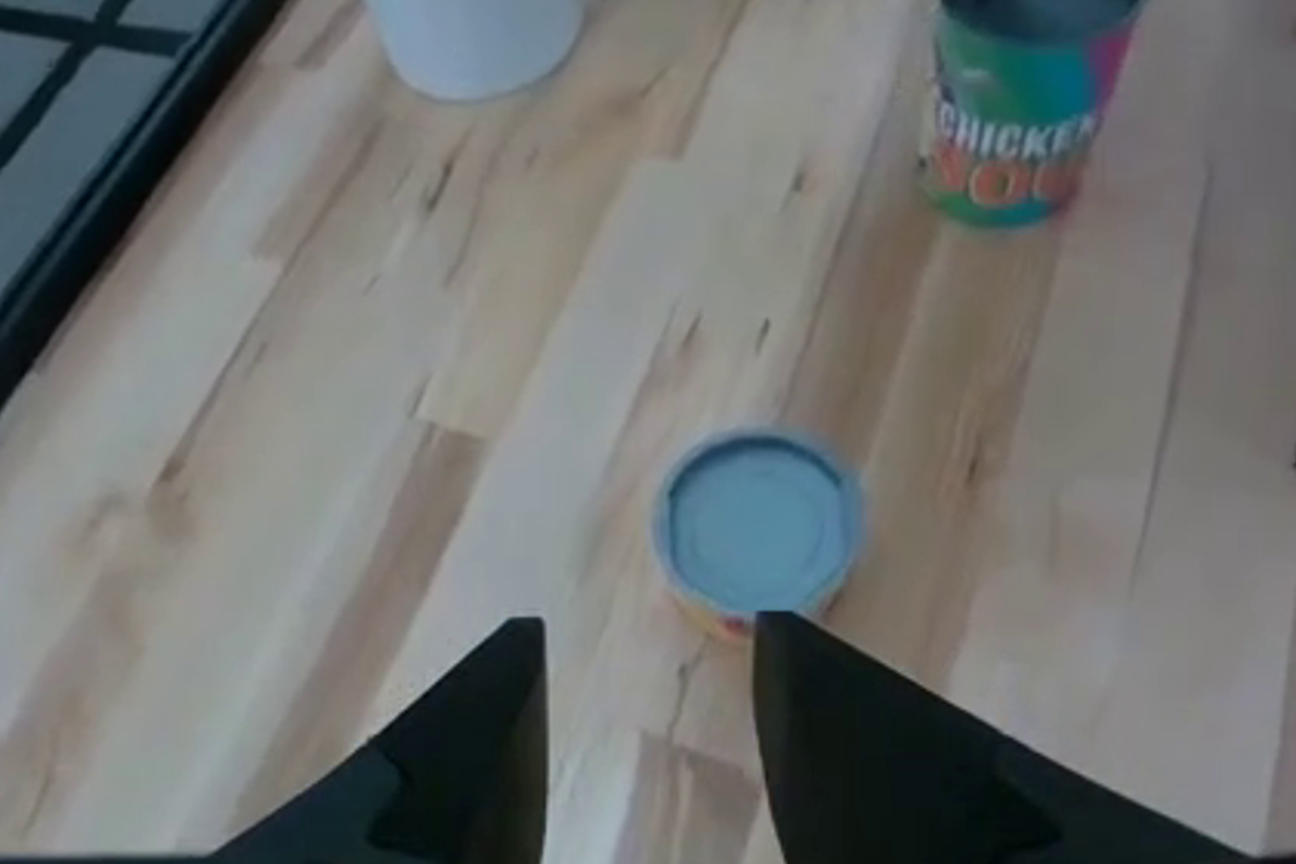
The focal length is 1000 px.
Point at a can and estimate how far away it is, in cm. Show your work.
Location: (1035, 41)
Endpoints: (935, 61), (1116, 82)
Apparent span = √((1116 − 935)² + (82 − 61)²) = 182 px
Real span ≈ 5.8 cm
Distance from the camera = focal length × real span ÷ apparent span = 1000 × 5.8 ÷ 182 = 31.9 cm
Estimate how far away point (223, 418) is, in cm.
41.4
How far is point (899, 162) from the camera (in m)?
0.405
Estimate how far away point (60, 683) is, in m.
0.372
